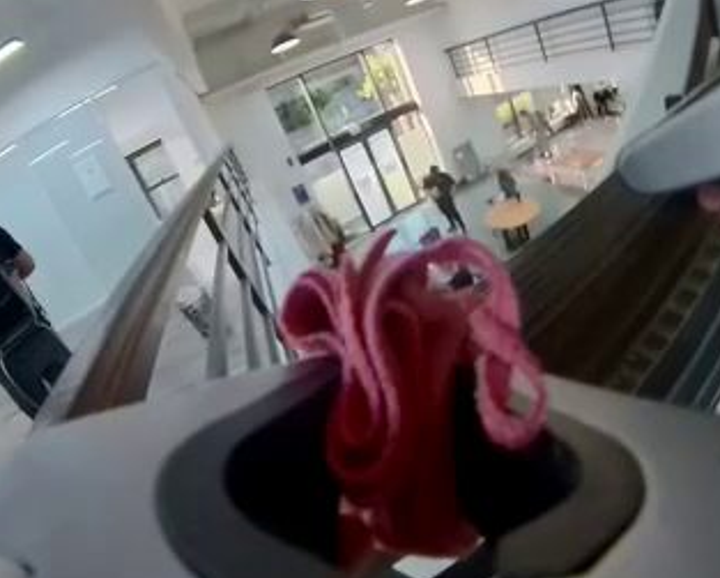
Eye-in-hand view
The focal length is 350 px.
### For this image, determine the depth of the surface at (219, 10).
446 centimetres.

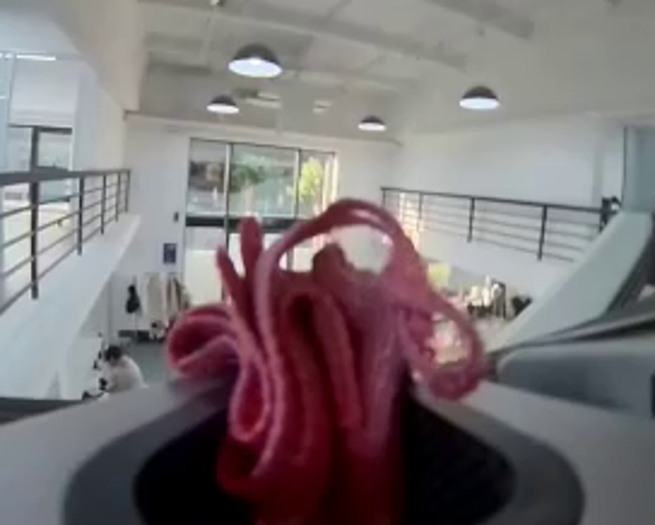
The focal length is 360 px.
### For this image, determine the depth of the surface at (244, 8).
403 centimetres.

